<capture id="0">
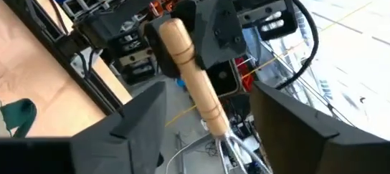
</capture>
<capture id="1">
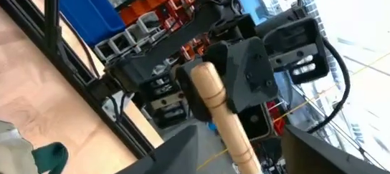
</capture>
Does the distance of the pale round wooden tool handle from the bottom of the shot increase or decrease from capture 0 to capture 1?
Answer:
decrease
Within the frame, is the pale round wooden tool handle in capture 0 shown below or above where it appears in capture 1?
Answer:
above
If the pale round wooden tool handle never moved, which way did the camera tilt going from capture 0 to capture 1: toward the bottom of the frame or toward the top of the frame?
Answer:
toward the top of the frame
